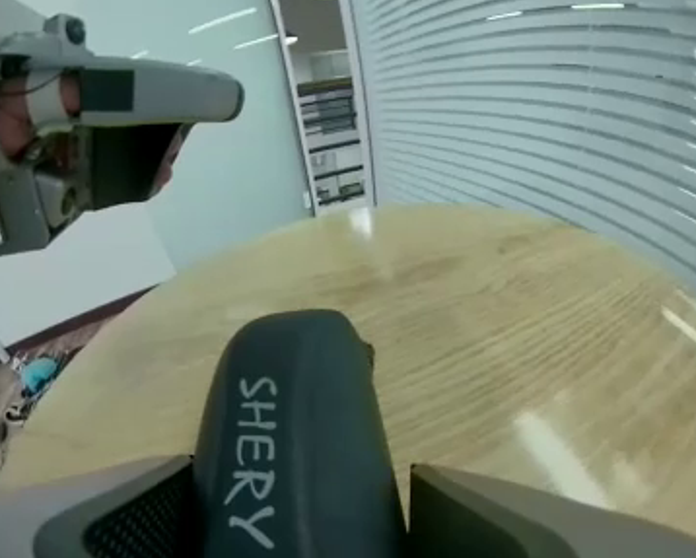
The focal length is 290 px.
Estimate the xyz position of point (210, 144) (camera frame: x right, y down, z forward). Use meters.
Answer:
(-0.714, -0.750, 1.437)

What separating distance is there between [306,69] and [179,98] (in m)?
1.78

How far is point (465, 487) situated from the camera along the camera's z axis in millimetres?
79

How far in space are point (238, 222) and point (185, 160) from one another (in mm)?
483

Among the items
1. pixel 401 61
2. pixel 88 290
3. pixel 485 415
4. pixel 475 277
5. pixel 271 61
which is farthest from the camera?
pixel 88 290

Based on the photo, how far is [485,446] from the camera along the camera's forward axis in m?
0.13

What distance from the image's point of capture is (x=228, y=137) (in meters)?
1.46

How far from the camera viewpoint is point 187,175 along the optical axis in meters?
1.47

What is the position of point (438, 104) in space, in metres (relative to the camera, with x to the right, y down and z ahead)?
(0.170, -0.320, 0.509)

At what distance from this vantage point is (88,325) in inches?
66.35

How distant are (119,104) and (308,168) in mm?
1716

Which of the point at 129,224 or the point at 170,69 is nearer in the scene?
the point at 170,69

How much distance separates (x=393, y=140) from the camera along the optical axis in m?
0.69

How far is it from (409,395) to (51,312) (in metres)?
2.63

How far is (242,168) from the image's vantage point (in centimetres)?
157.4

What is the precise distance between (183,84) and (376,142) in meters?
0.71

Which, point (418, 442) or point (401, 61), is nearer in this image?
point (418, 442)

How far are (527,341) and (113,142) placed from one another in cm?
28.8

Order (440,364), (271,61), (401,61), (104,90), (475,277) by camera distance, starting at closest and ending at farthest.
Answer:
(104,90), (440,364), (475,277), (401,61), (271,61)

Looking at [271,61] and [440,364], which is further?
[271,61]

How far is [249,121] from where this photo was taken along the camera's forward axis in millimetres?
1457

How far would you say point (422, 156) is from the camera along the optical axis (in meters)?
0.61

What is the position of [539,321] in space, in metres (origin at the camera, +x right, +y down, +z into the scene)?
(0.136, 0.027, 0.194)
